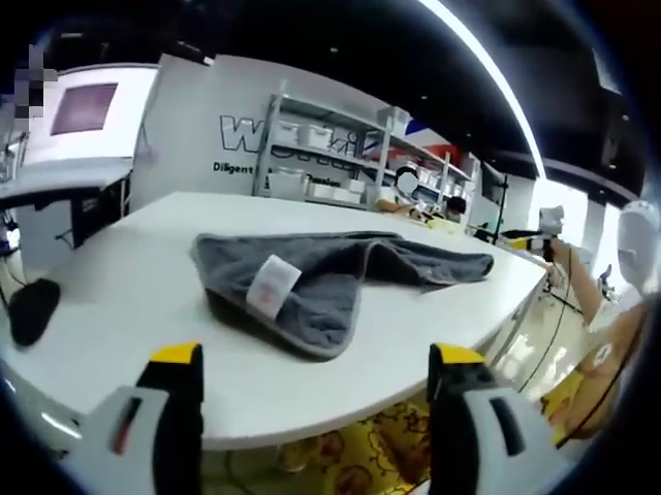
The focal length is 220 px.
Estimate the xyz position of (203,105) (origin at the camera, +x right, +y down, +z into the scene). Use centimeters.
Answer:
(-149.9, -175.6, 193.7)

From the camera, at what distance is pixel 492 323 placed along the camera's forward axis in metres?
0.25

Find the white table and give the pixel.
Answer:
(124, 278)

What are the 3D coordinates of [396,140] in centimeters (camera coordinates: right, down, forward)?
(107.8, -163.5, 290.1)

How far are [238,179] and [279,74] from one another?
5.267 feet

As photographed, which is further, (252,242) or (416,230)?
(416,230)

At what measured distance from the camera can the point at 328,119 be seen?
258.8cm

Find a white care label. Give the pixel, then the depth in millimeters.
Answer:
(273, 286), 168 millimeters

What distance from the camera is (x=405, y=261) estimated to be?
0.34 m

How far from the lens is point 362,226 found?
33.52 inches

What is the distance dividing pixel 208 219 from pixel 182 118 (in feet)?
8.02

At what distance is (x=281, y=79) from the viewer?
2.26 m

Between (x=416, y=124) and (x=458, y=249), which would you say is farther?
(x=416, y=124)

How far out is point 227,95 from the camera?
2037mm

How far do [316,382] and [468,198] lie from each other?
5631mm

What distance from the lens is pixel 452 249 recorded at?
0.80 metres

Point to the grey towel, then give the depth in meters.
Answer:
(331,278), 0.305 meters

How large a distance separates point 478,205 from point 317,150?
468.9 cm

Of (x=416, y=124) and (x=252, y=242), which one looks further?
(x=416, y=124)

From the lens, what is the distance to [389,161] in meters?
3.41
